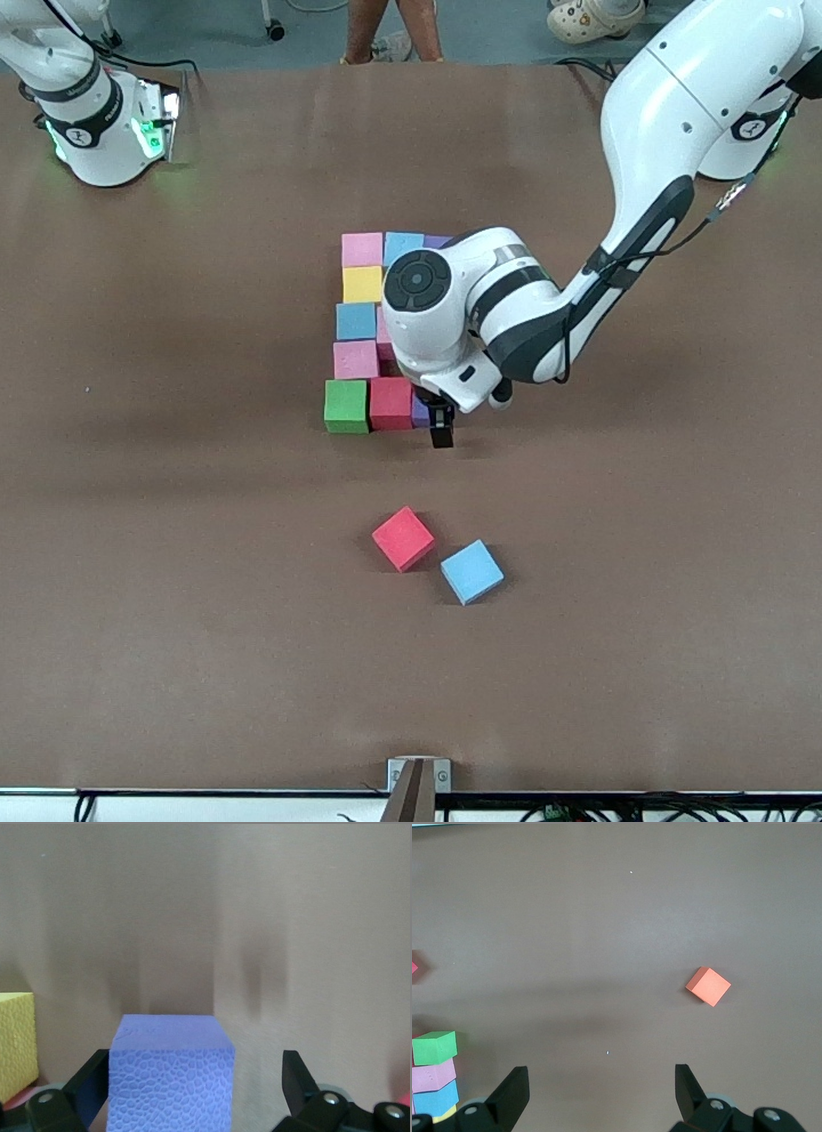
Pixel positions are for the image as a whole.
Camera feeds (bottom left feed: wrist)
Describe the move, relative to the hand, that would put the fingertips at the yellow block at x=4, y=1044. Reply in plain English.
Roughly 11.4 cm to the left, 1.1 cm up and 0.3 cm forward.

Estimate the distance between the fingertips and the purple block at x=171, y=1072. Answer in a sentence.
The purple block at x=171, y=1072 is 4.3 cm away.

